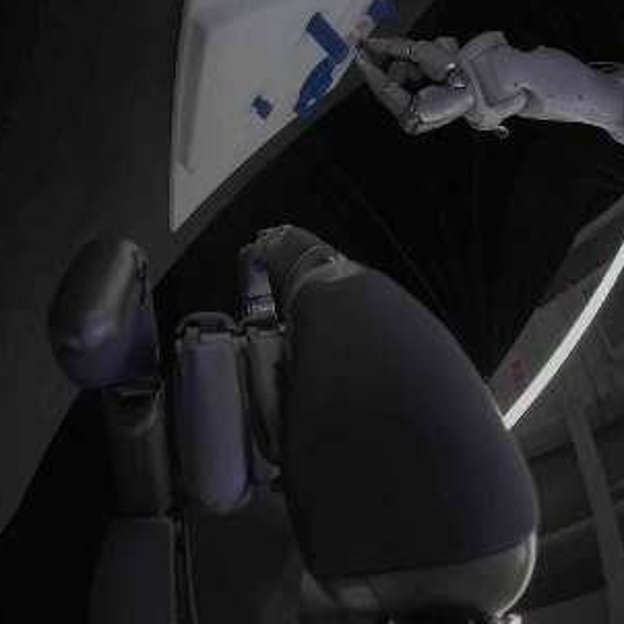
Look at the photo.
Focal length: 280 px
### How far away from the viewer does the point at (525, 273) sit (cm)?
about 110.8 cm

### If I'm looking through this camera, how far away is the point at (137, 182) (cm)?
about 17.3 cm

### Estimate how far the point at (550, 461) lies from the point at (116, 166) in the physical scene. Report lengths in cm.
about 404.1 cm

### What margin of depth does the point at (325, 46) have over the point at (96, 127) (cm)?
about 8.3 cm

